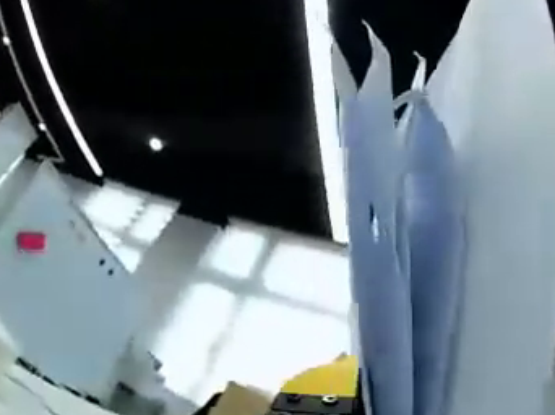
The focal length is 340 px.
Question: depth check: point 158,292 vs point 301,359, which is farther
Tell me briefly.
Answer: Point 158,292 is farther.

Question: depth check: point 294,242 vs point 310,143, which is farther
Tell me briefly.
Answer: Point 294,242 is farther.

Question: depth check: point 112,367 vs point 125,188, which is farther
Tell me briefly.
Answer: Point 125,188 is farther.

Question: Could you estimate how far point 111,179 is from the camera? No need to be exact. Tell me briefly.
Answer: I'd estimate 4.5 m.

